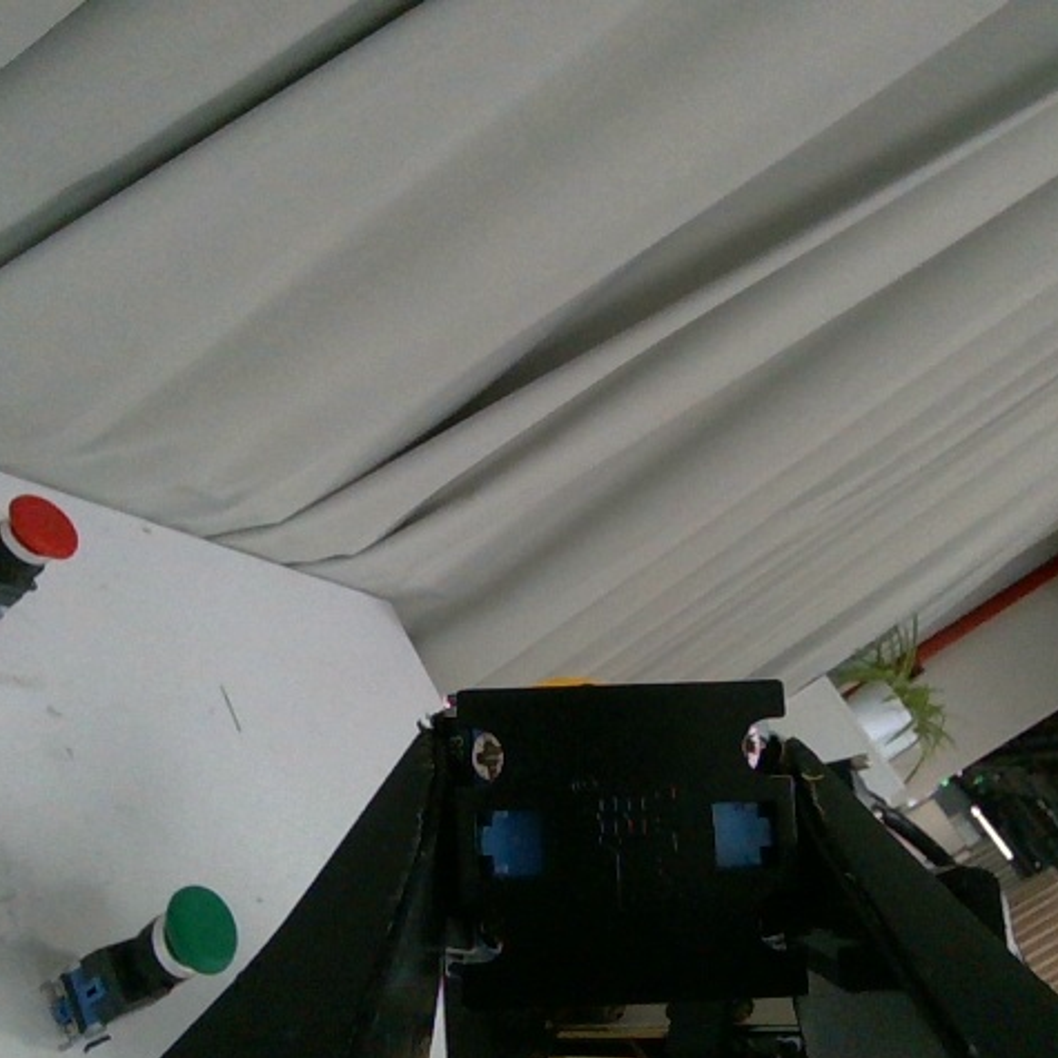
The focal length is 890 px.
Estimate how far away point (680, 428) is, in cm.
93.1
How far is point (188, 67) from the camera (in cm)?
36.3
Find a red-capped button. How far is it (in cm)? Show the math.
Location: (45, 533)
Opposite edges: (13, 500), (69, 555)
Apparent size = √((69 - 13)² + (555 - 500)²) = 78 px
True size ≈ 3.7 cm
Depth = focal length × true size / apparent size = 890 × 3.7 / 78 = 42.2 cm
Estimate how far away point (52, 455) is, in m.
0.56
